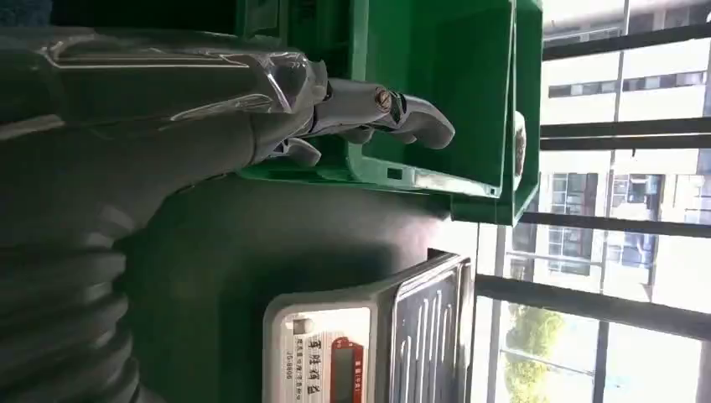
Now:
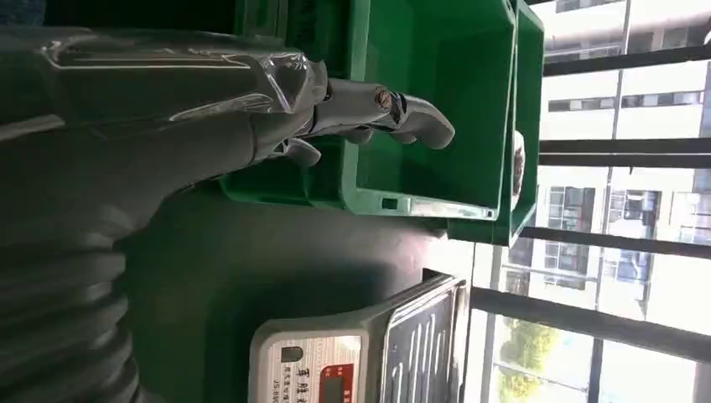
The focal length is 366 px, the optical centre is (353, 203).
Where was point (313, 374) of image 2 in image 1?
[325, 345]
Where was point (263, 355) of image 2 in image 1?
[276, 327]
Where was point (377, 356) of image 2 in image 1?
[386, 328]
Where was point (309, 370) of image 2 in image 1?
[321, 342]
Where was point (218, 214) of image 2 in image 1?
[228, 192]
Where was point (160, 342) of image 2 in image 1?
[177, 315]
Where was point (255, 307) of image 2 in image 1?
[266, 283]
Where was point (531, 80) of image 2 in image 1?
[531, 60]
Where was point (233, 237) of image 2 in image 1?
[243, 214]
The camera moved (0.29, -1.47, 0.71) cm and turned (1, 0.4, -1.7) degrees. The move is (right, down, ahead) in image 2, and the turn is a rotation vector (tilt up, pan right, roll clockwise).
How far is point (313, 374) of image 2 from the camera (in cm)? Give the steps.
In image 1: (325, 345)
Lens distortion: small
Without the rotation = (325, 345) rotated by (-1, -0.4, 1.7) degrees = (318, 352)
Shift in y = 352 - 374 = -22 px
Pixels from centre = 352 - 203 = 149 px
Depth = (focal length * move down - pixels from centre * move ahead) / shift = (366 * (-1.47) - 149 * 0.71) / (-22) = (-538.02 - 105.79) / (-22) = -643.81 / (-22) = 29.3 cm
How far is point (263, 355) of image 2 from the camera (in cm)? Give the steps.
In image 1: (276, 327)
Lens distortion: small
Without the rotation = (276, 327) rotated by (-1, -0.4, 1.7) degrees = (269, 332)
Shift in y = 332 - 355 = -23 px
Pixels from centre = 332 - 203 = 129 px
Depth = (focal length * move down - pixels from centre * move ahead) / shift = (366 * (-1.47) - 129 * 0.71) / (-23) = (-538.02 - 91.59) / (-23) = -629.61 / (-23) = 27.4 cm
